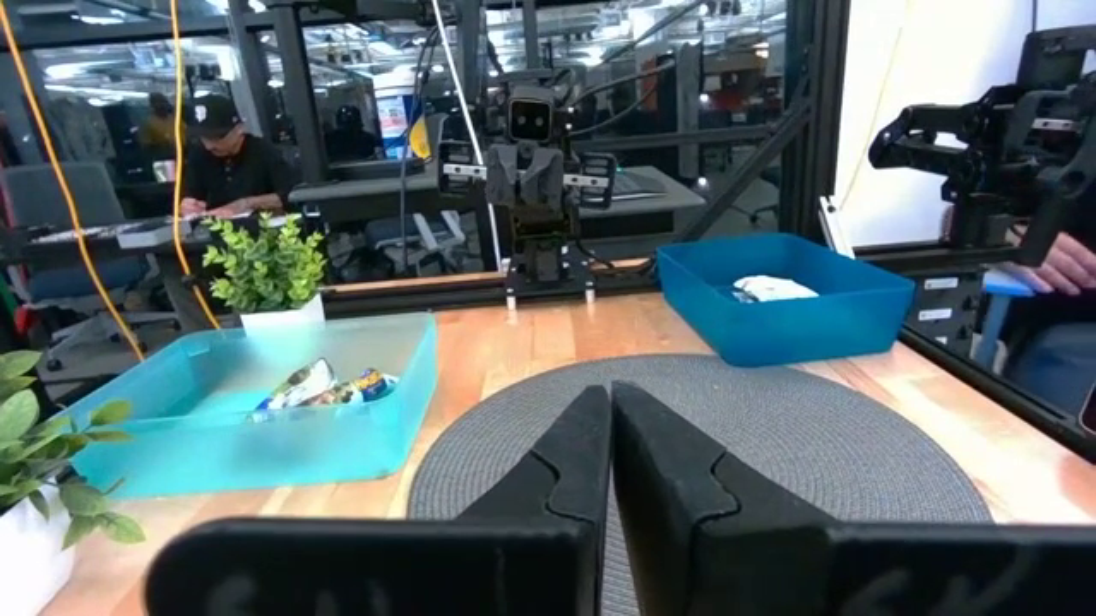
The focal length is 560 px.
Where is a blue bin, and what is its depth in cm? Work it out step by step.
Pixel: (843, 324)
Opposite edges: (676, 308), (913, 285)
Apparent span = sqrt((913 - 676)^2 + (308 - 285)^2) = 238 px
Real span: about 23.9 cm
Depth = focal length * real span / apparent span = 560 * 23.9 / 238 = 56.2 cm
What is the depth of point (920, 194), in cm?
76.7
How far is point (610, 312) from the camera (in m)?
0.711
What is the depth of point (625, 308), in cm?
72.0
